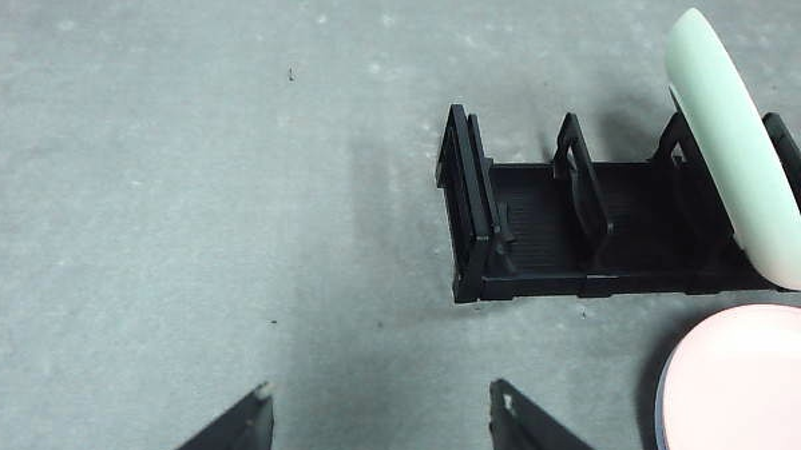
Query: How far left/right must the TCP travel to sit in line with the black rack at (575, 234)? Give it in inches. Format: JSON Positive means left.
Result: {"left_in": -5.5}
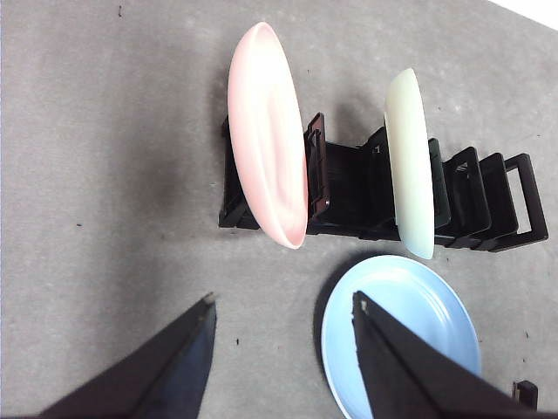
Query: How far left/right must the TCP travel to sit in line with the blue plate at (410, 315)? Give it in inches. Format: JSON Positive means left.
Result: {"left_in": -5.6}
